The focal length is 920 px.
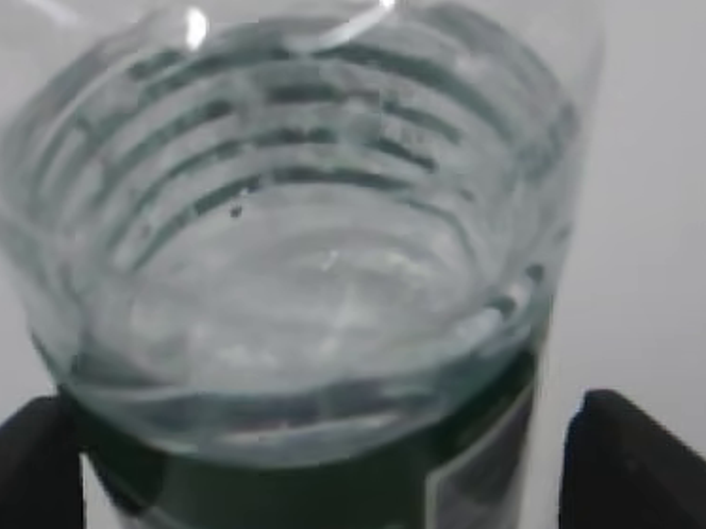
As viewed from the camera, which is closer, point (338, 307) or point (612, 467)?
point (612, 467)

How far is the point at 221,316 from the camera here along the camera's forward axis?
0.198 meters

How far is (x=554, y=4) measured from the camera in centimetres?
26.8

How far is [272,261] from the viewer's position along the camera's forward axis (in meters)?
0.207

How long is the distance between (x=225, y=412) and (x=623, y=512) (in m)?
0.046

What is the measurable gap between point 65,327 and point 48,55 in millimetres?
106

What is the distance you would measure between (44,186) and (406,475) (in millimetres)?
165

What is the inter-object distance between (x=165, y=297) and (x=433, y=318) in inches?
2.31

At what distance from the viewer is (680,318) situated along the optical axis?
0.621 ft

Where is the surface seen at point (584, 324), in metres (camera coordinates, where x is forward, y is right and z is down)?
(0.190, 0.047, 0.012)

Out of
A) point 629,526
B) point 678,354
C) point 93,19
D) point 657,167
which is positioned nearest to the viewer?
point 629,526

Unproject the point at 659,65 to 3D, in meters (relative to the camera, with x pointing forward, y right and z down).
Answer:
(0.246, 0.081, -0.052)

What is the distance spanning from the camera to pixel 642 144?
0.740 feet

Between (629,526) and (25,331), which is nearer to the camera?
(629,526)

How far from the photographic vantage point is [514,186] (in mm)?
218

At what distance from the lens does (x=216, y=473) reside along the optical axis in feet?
0.279

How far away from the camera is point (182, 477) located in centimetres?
8.7
